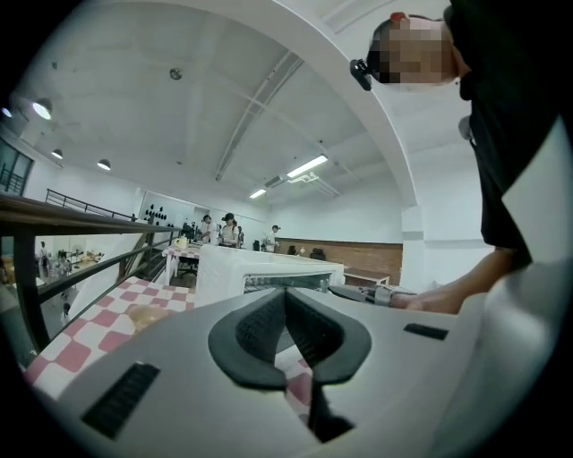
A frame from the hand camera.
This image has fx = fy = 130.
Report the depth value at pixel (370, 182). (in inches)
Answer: 115.1
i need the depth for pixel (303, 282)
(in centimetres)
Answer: 47.8
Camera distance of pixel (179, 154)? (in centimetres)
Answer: 355.5
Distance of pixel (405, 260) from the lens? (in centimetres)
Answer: 196.6
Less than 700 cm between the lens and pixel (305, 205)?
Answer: Yes
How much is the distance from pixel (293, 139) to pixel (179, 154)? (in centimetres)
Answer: 381.1
